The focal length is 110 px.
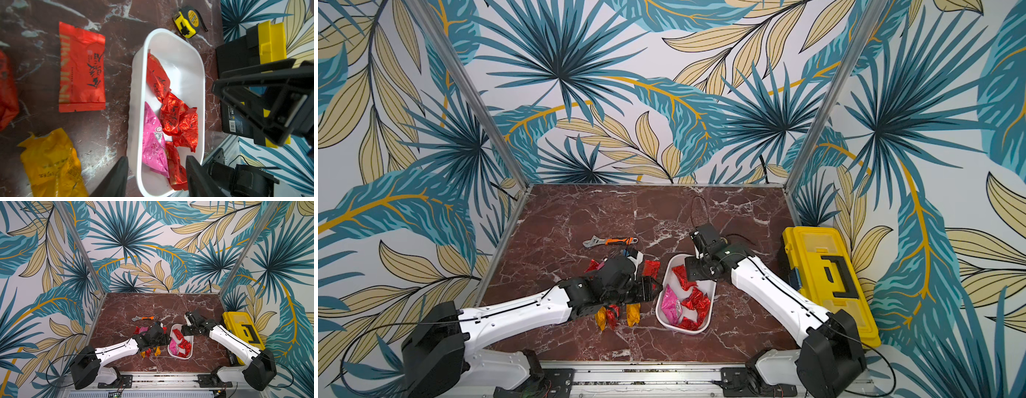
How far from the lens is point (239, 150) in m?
0.573

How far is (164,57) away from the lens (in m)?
0.255

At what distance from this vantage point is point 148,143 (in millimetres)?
179

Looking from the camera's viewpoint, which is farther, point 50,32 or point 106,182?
point 50,32

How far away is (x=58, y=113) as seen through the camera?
0.143 meters

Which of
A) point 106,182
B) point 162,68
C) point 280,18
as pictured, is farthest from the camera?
point 280,18

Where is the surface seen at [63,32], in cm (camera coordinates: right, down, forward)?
(-12.0, -7.8, 14.1)

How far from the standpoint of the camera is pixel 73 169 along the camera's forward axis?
13.3 cm

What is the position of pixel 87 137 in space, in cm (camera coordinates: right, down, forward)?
(-10.1, 5.4, 16.1)

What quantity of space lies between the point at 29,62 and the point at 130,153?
166mm

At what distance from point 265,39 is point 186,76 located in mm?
265

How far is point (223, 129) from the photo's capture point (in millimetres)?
447

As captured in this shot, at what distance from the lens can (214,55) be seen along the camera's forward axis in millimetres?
435

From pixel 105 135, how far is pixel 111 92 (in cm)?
6.5

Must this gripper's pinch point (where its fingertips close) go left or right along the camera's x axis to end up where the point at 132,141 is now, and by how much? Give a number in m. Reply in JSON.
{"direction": "left", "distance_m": 0.035}

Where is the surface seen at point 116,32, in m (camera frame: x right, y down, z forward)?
(-0.070, -0.108, 0.194)

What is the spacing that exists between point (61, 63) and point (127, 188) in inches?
8.24

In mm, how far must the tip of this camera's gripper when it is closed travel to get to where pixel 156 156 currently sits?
87

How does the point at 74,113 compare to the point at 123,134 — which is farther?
the point at 123,134

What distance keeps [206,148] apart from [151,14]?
0.397 m

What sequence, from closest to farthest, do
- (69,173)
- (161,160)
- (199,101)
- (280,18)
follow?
(69,173) → (161,160) → (199,101) → (280,18)

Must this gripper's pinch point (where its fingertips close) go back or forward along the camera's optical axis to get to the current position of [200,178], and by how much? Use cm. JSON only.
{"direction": "back", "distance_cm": 2.8}

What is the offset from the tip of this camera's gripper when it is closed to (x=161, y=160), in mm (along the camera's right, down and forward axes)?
(9, 45, 86)

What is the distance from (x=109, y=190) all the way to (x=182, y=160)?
0.719 ft

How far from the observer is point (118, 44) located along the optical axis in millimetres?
195

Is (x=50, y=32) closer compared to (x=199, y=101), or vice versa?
(x=50, y=32)

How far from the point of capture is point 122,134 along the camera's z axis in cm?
19.4
